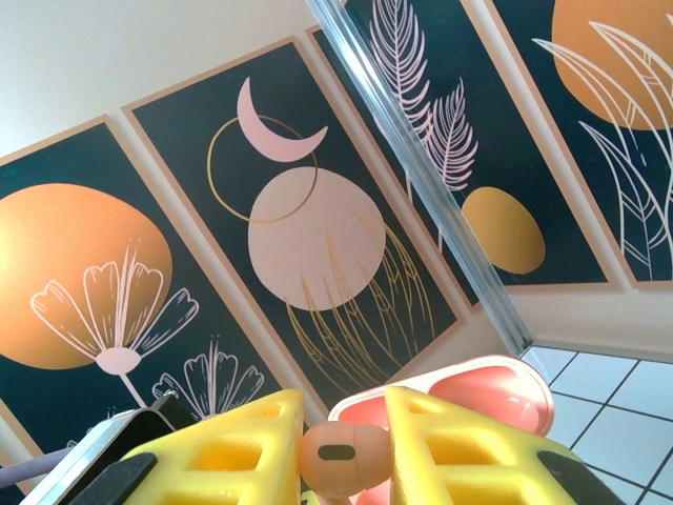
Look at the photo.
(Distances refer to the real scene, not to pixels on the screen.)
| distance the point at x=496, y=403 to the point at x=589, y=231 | 24.1 in |
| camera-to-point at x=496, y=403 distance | 3.8 in |
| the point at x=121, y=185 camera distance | 24.5 in |
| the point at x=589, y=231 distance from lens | 23.8 in |
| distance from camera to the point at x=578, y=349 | 28.0 in |
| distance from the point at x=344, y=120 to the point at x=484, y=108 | 10.0 in |
